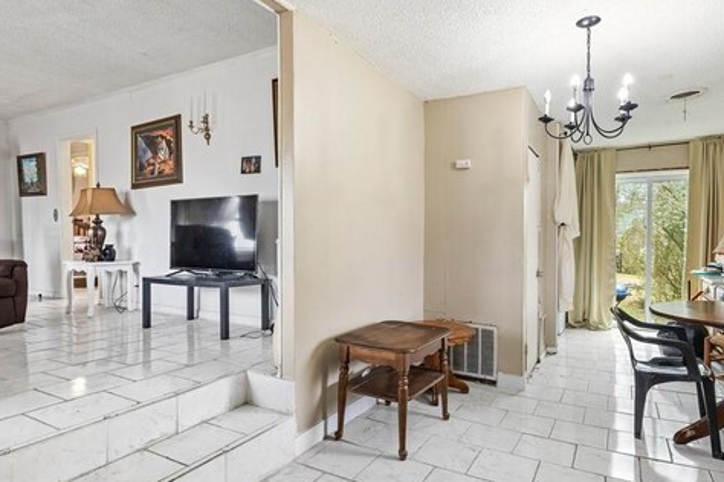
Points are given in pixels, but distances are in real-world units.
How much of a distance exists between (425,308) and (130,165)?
3.41 meters

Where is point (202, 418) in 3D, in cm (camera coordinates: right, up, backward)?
(-85, -96, -242)

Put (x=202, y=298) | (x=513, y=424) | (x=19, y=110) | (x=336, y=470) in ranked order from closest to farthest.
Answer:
(x=336, y=470) → (x=513, y=424) → (x=202, y=298) → (x=19, y=110)

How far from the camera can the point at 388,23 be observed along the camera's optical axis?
2.51 meters

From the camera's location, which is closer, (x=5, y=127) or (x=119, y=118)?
(x=119, y=118)

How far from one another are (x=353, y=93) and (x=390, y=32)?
48 cm

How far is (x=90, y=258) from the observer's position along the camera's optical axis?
4.72 meters

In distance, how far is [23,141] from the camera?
19.3 ft

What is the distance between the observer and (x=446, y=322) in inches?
140

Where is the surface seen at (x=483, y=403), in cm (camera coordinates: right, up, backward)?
(93, -122, -318)

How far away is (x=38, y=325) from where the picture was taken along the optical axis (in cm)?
401

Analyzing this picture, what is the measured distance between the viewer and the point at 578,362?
4.15 m

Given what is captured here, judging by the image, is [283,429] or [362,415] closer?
[283,429]

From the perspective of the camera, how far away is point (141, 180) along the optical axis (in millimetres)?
4651

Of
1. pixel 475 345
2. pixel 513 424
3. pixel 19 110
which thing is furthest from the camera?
pixel 19 110

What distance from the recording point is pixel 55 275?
5658 mm

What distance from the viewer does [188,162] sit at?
427 centimetres

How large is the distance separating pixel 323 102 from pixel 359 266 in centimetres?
111

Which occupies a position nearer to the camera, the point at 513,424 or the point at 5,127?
the point at 513,424

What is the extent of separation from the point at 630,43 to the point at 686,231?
3.75 m

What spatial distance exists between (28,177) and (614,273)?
303 inches

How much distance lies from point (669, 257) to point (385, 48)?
498 cm

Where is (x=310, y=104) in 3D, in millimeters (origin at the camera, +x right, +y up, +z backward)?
(-288, 805, -2559)
